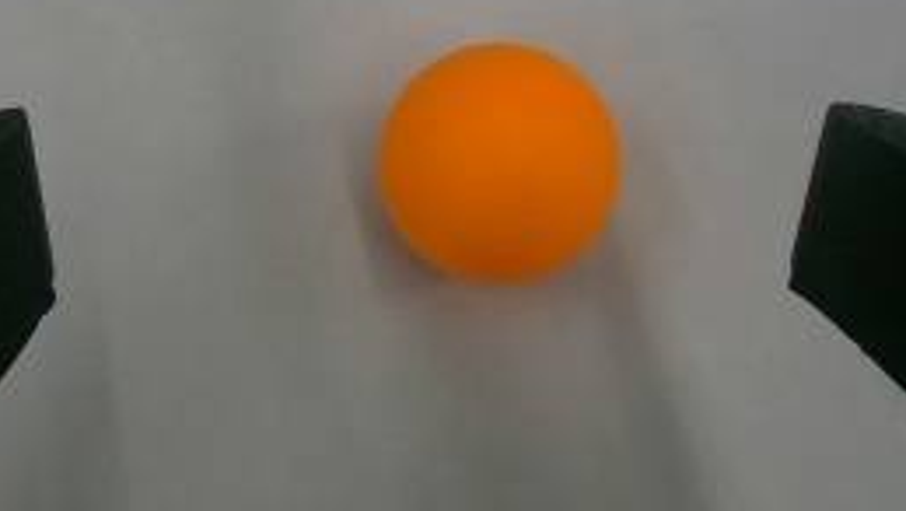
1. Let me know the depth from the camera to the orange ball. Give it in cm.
12 cm.
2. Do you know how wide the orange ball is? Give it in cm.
4 cm.
